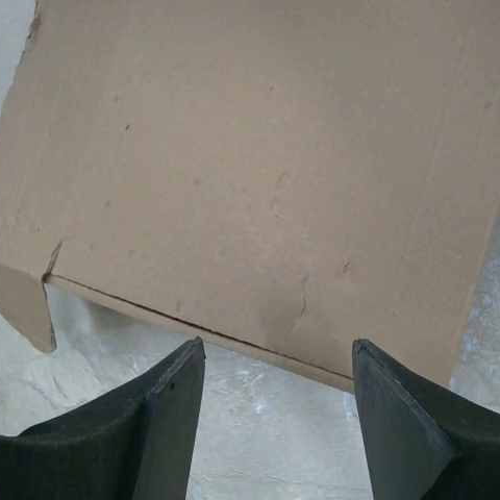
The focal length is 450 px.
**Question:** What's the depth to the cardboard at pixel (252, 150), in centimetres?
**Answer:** 19.5 cm

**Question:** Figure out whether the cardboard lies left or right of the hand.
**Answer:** left

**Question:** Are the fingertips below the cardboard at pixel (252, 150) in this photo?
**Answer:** yes

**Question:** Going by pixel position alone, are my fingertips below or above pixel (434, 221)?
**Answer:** below

